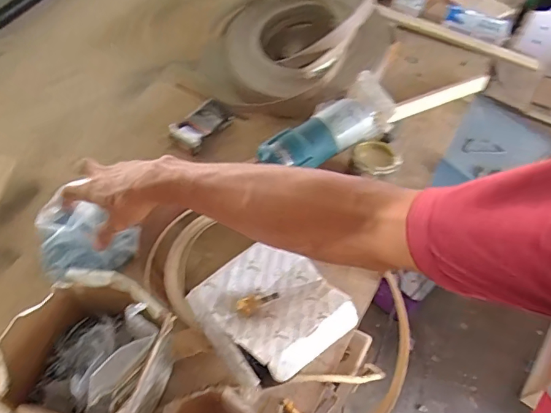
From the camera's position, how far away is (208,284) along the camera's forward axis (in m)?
0.454

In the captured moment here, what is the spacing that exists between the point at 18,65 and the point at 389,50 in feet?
2.175

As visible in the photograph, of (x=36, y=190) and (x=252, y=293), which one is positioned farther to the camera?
(x=36, y=190)

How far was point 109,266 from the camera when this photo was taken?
1.934 ft

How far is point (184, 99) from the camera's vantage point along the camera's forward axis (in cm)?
79.5

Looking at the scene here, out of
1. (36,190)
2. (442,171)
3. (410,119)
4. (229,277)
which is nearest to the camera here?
(229,277)

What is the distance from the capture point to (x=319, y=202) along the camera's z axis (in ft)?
1.230

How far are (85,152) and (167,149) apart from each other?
0.126 metres

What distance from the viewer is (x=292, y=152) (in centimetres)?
63.1

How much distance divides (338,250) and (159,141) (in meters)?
0.443

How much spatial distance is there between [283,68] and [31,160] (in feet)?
1.401

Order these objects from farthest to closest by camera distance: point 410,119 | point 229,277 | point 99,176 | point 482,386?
point 482,386 > point 410,119 > point 99,176 > point 229,277

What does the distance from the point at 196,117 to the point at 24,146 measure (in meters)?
0.267

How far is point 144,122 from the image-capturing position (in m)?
0.755

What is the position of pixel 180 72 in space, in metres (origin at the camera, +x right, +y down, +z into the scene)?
(-0.174, -0.243, 0.821)

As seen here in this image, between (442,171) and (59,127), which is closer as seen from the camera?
(59,127)

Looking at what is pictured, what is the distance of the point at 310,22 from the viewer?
0.850 metres

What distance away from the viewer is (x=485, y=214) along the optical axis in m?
0.280

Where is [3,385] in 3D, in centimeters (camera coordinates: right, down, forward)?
(-25.2, 16.7, 40.4)

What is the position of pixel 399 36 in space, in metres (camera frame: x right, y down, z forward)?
(0.241, -0.332, 0.898)

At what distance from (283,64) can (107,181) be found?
0.401 meters

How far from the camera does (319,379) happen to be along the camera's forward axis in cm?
53.6

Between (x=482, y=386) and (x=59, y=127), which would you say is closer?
(x=59, y=127)
